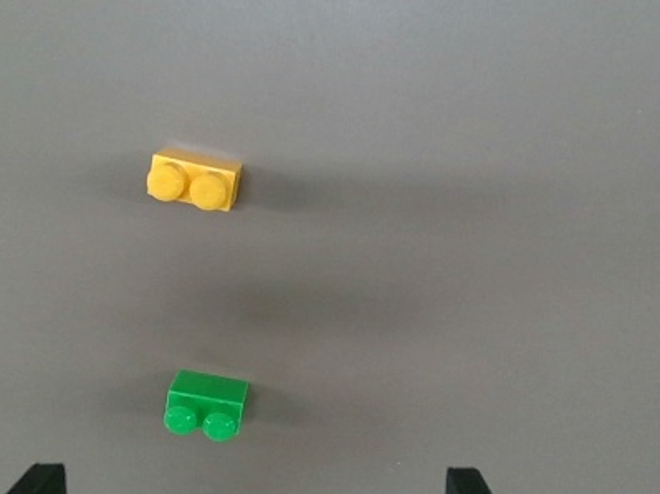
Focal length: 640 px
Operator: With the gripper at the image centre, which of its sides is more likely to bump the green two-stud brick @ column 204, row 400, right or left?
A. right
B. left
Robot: B
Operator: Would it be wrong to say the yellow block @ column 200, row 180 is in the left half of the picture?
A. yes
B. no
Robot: B
